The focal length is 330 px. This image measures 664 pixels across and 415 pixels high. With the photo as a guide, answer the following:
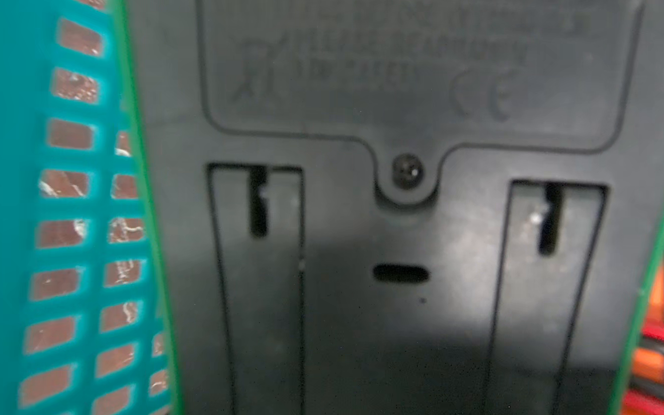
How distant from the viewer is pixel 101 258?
93mm

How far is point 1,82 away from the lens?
0.075 metres

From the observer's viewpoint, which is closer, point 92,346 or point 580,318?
point 580,318

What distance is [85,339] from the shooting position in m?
0.093

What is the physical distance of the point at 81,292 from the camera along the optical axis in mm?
91

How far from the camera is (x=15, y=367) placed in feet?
0.271

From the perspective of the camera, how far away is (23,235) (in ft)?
0.265

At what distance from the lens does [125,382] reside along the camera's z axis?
0.102 meters

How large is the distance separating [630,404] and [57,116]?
0.506 ft

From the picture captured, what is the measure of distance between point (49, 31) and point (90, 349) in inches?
2.72

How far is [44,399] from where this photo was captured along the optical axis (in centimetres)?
8.8

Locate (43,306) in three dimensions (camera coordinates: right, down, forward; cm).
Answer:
(-6.2, 2.0, 8.5)

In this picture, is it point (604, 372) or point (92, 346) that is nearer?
point (604, 372)

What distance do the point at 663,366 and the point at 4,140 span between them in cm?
15.9

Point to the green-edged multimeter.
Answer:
(412, 143)

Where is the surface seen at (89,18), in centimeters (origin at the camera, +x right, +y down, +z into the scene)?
(-5.5, -4.2, 8.5)

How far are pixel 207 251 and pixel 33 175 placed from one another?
4.9cm
